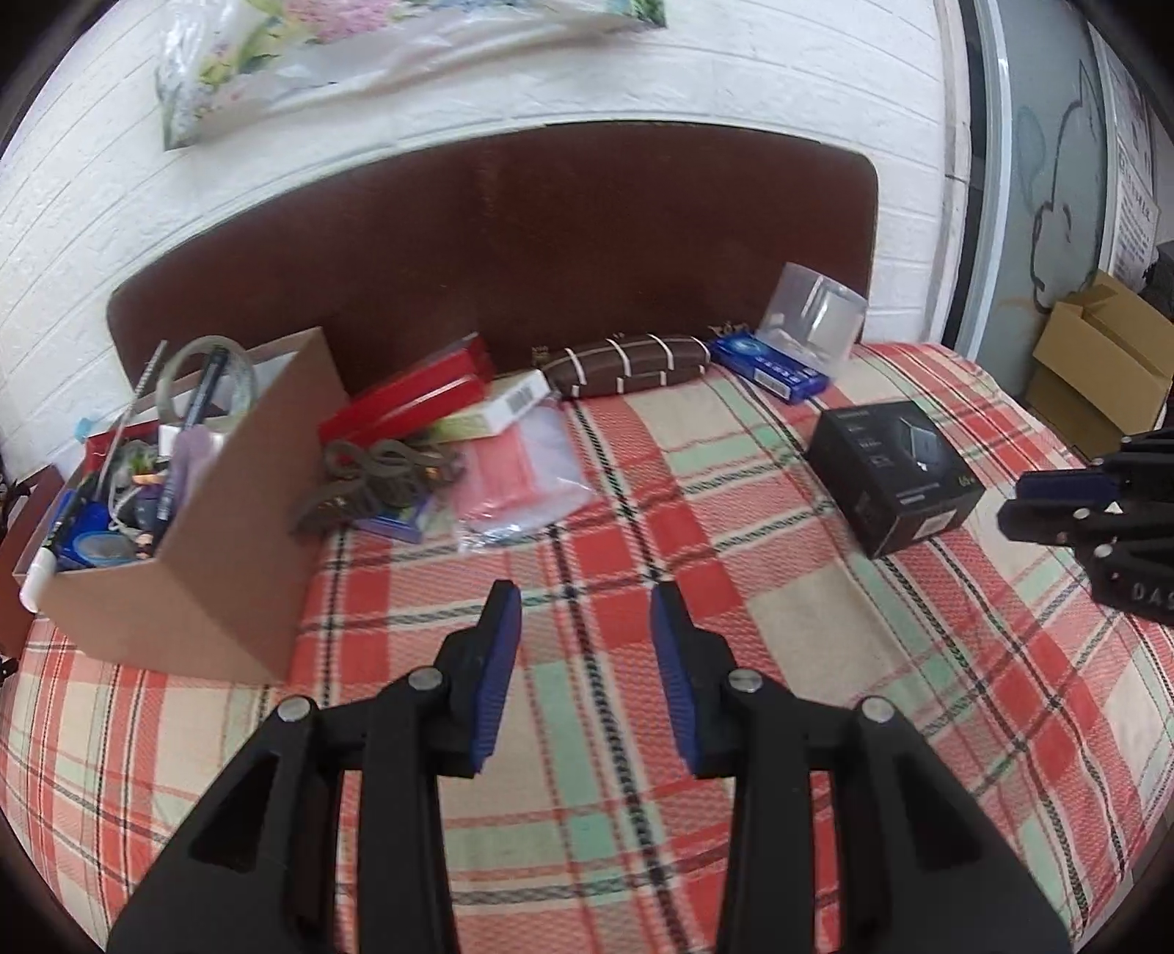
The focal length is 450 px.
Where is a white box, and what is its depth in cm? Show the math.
Pixel: (505, 403)
Endpoints: (447, 443), (542, 373)
Span in the image = √((542 - 447)² + (443 - 373)²) = 118 px
True span ≈ 8.0 cm
Depth = focal length · true span / span in the image = 450 · 8.0 / 118 = 30.5 cm
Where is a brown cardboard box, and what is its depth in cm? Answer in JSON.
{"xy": [219, 514], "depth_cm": 16.5}
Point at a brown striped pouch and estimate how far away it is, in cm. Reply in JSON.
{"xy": [624, 364], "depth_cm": 34.3}
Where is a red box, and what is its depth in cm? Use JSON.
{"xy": [410, 395], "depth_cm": 27.8}
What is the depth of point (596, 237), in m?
0.323
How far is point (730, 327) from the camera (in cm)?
39.6
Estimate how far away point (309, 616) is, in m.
0.225
